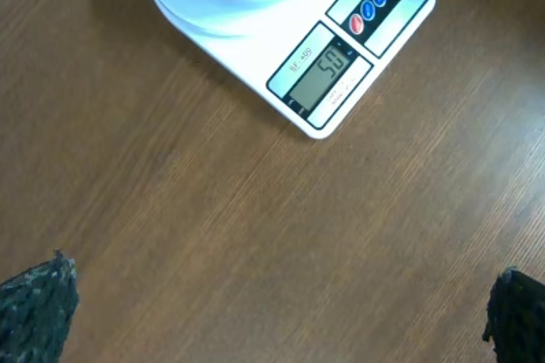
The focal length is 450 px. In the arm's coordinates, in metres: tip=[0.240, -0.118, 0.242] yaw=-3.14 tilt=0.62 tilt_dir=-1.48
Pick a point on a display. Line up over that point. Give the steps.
Display: at (323, 73)
Going straight down, the gripper lands at: (308, 231)
Error right in the picture ~ 0.011 m
Error up in the picture ~ 0.120 m
Picture right, in the arm's axes = (cos(yaw), sin(yaw)) = (cos(-3.14), sin(-3.14)) = (-1.000, -0.002)
Picture up, in the arm's axes = (-sin(yaw), cos(yaw)) = (0.002, -1.000)
Move = error right * picture right + error up * picture up = 0.011 * (-1.000, -0.002) + 0.120 * (0.002, -1.000) = (-0.011, -0.120) m
Target = tip + move = (0.240, -0.118) + (-0.011, -0.120) = (0.229, -0.238) m
Length of the move = sqrt((-0.011)**2 + (-0.120)**2) = 0.121 m
Lined up before moving (within 0.02 m)? 0.121 >= 0.02, so no
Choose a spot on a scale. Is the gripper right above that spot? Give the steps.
Scale: at (308, 45)
Going straight down, the gripper lands at: (308, 231)
Error right in the picture ~ -0.001 m
Error up in the picture ~ 0.141 m
Picture right, in the arm's axes = (cos(yaw), sin(yaw)) = (cos(-3.14), sin(-3.14)) = (-1.000, -0.002)
Picture up, in the arm's axes = (-sin(yaw), cos(yaw)) = (0.002, -1.000)
Move = error right * picture right + error up * picture up = -0.001 * (-1.000, -0.002) + 0.141 * (0.002, -1.000) = (0.001, -0.141) m
Target = tip + move = (0.240, -0.118) + (0.001, -0.141) = (0.241, -0.259) m
Length of the move = sqrt(0.001**2 + (-0.141)**2) = 0.141 m
Lined up (within 0.02 m)? 0.141 >= 0.02, so no
